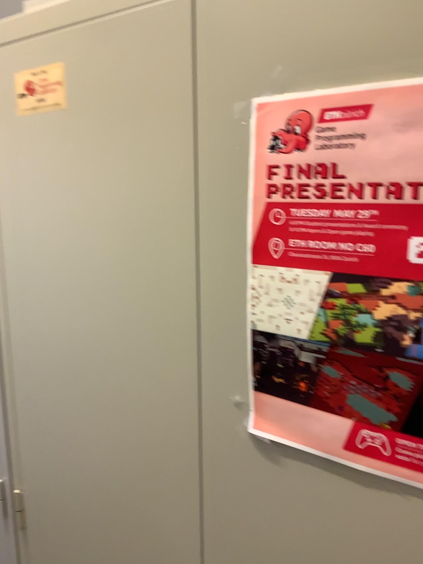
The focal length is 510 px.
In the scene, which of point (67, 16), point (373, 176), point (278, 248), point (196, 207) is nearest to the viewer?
point (373, 176)

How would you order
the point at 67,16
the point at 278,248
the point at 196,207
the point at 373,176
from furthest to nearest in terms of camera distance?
the point at 67,16, the point at 196,207, the point at 278,248, the point at 373,176

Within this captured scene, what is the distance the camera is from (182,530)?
0.80m

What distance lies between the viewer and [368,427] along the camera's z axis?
0.57 m

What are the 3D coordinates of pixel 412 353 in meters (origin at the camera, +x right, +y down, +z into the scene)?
(0.21, 0.07, 0.52)

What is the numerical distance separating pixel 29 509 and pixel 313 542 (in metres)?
0.67

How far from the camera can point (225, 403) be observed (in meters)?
0.70

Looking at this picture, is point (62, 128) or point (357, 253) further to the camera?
point (62, 128)

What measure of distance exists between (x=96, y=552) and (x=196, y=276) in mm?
588

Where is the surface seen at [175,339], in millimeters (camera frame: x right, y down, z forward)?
(-52, 83, 736)

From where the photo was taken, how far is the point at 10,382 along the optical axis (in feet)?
3.39

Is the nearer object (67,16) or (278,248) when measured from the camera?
(278,248)

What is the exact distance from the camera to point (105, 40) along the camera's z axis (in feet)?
2.37

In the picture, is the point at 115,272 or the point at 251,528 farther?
the point at 115,272

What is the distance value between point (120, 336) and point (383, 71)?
0.53 m

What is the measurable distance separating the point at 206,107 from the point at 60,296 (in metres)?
0.43

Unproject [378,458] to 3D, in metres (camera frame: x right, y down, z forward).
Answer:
(0.19, 0.20, 0.57)

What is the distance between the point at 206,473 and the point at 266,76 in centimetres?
54

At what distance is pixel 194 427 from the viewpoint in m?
0.74

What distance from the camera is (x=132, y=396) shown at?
81 centimetres

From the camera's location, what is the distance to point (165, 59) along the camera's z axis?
66 centimetres

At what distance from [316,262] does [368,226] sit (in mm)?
72

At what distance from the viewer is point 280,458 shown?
66 centimetres
